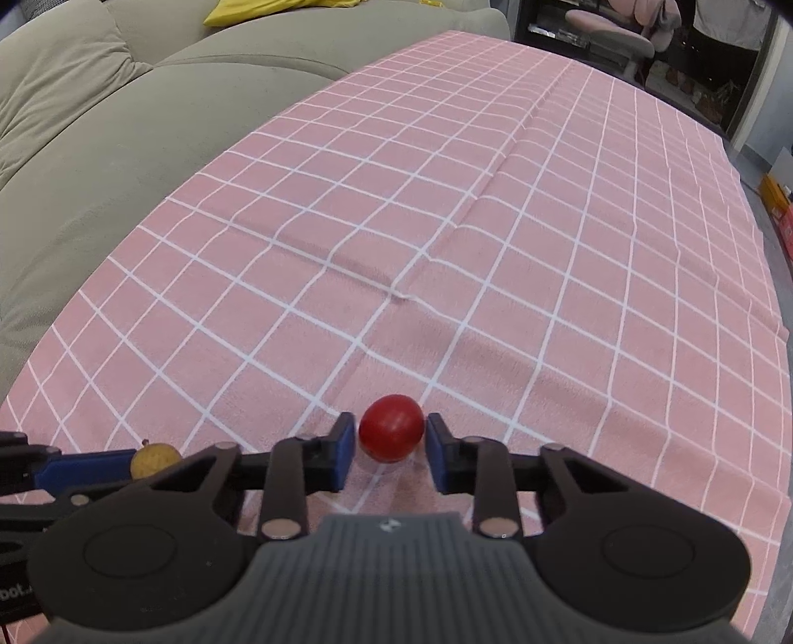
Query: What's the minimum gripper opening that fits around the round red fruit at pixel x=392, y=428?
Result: 1.3 inches
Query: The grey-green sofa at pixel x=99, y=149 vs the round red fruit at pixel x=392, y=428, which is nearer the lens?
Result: The round red fruit
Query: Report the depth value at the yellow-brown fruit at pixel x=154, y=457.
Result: 4.8 inches
